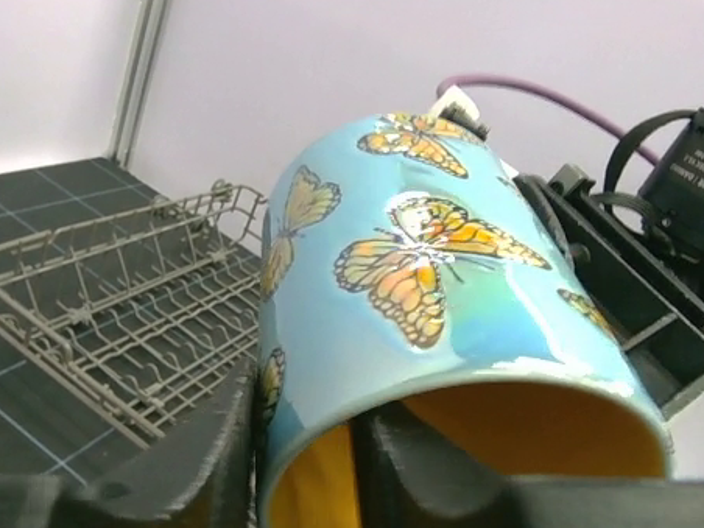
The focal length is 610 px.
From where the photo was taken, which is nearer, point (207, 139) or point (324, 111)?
point (324, 111)

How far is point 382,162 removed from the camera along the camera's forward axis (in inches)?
6.25

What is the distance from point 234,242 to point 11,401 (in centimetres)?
41.2

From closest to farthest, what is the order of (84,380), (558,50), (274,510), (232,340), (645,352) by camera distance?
(274,510), (645,352), (84,380), (232,340), (558,50)

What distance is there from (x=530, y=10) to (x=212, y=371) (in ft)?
1.77

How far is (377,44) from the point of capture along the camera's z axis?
31.55 inches

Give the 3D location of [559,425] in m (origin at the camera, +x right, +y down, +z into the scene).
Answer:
(0.049, 0.038, 0.144)

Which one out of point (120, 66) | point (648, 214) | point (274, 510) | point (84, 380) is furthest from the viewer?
point (120, 66)

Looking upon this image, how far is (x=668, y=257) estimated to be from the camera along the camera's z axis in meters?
0.29

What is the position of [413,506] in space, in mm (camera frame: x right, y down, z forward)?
(7, 27, 67)

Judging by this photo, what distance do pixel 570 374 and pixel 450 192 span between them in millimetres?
58

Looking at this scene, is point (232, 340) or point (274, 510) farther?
point (232, 340)

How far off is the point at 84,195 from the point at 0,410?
41.6 centimetres

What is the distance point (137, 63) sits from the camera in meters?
0.93

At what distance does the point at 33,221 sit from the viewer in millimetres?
719

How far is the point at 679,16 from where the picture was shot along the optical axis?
0.67m

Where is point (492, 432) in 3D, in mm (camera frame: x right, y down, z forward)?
(36, 44, 158)

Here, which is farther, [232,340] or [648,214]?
[232,340]

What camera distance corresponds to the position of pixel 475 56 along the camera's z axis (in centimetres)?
76.0

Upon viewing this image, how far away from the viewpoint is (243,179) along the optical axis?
3.042 feet

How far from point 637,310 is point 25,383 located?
48.9 cm

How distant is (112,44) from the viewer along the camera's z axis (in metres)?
0.88

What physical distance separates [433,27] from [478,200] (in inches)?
26.97
